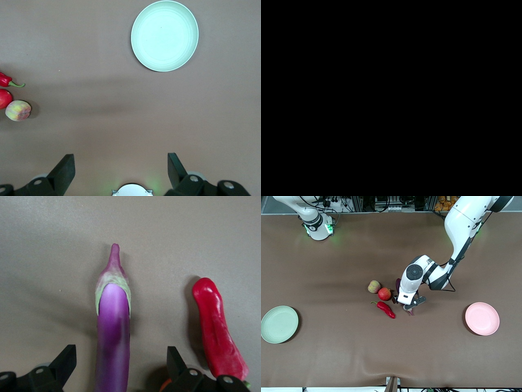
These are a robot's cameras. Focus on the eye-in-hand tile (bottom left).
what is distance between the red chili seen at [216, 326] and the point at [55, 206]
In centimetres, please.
It comes to 21.4 centimetres.

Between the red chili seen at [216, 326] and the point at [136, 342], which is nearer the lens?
The red chili seen at [216, 326] is nearer.

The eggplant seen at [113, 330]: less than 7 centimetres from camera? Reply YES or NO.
NO

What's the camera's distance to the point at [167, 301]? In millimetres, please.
I'd say 191 millimetres.

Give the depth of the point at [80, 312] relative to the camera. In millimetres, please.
Approximately 186 millimetres.

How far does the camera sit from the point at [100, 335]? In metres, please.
0.160 metres or so.

